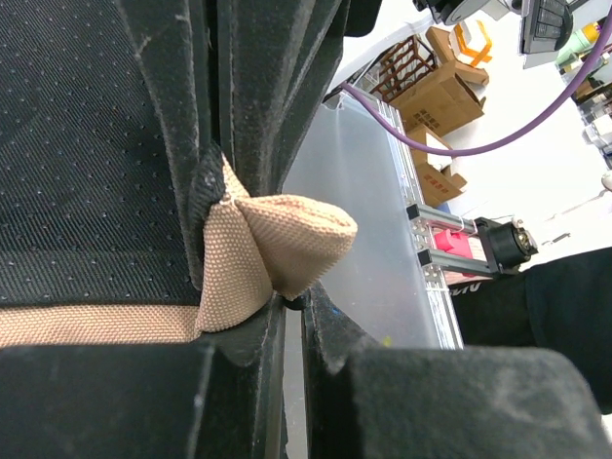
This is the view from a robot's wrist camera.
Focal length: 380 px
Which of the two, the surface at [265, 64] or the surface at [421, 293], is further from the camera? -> The surface at [421, 293] sits farther back.
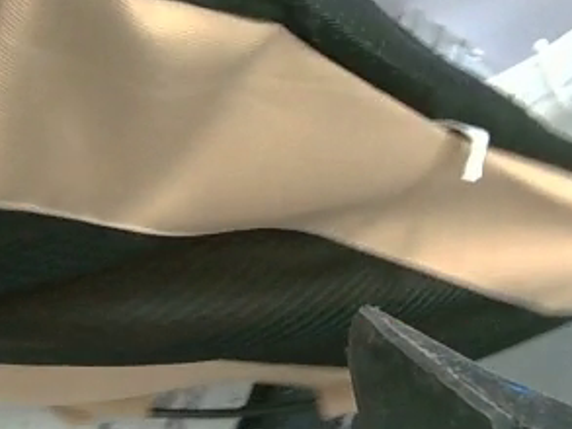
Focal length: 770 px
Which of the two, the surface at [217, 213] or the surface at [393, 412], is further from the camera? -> The surface at [217, 213] sits farther back.
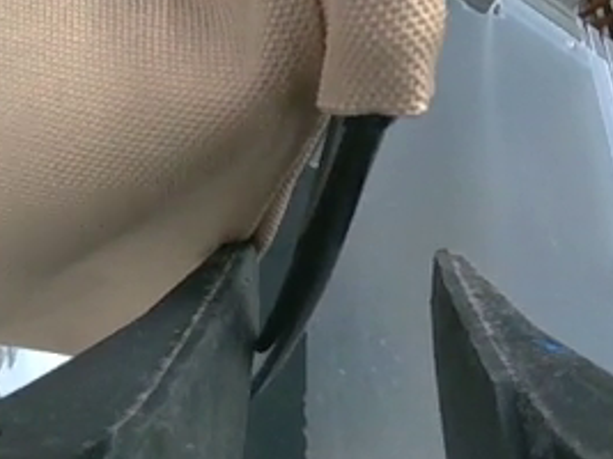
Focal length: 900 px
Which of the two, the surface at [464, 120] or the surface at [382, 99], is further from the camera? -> The surface at [464, 120] sits farther back.
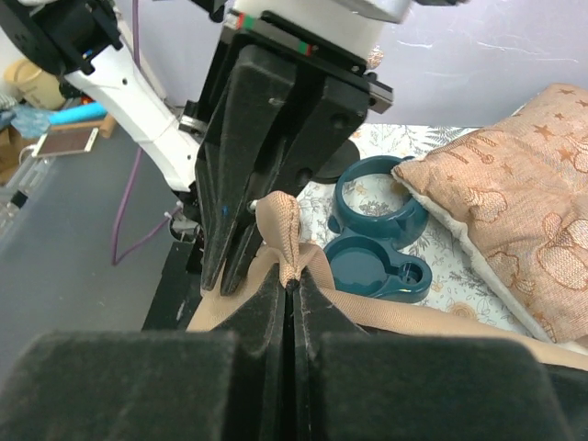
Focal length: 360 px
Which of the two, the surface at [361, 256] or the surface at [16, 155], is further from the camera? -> The surface at [16, 155] sits farther back.
